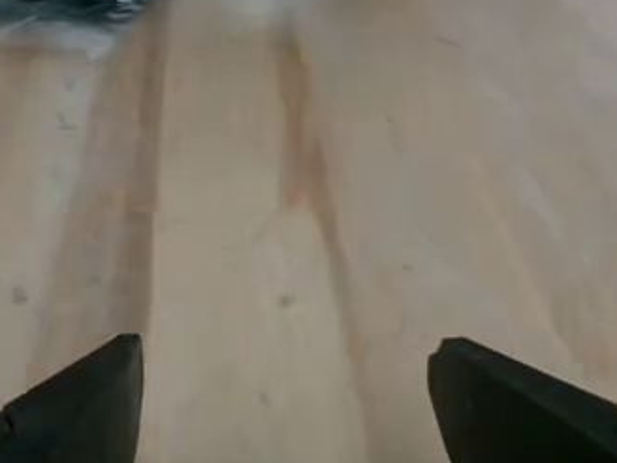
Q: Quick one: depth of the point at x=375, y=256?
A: about 15.6 cm
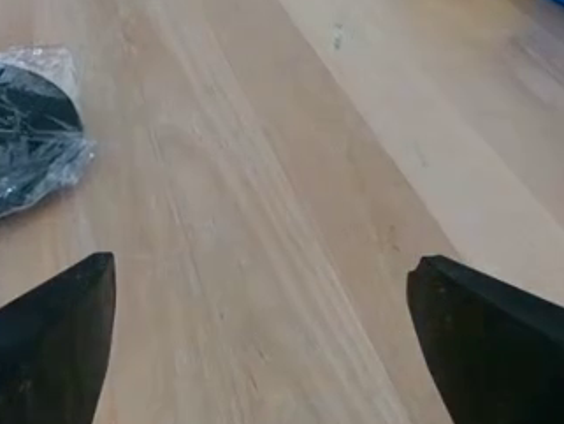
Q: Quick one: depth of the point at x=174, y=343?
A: about 17.5 cm
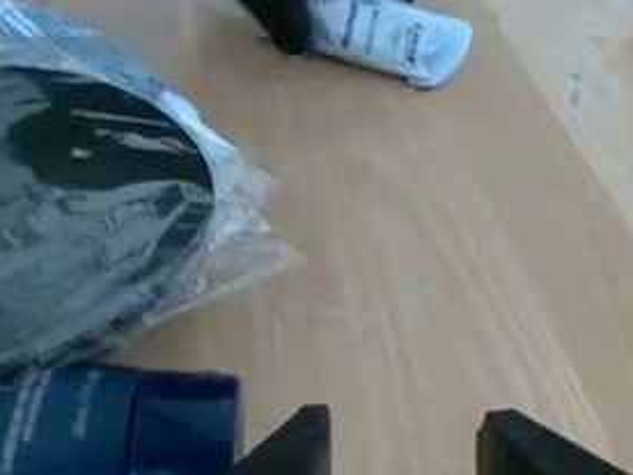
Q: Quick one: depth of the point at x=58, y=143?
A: about 16.9 cm
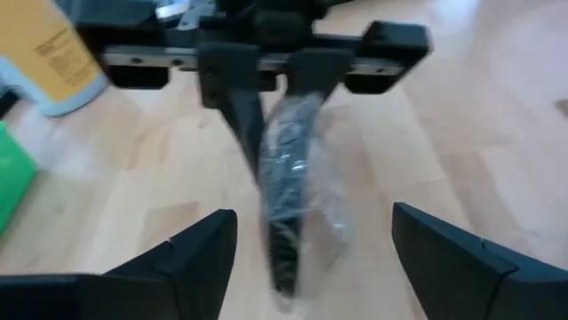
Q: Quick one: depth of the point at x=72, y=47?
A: about 36.1 cm
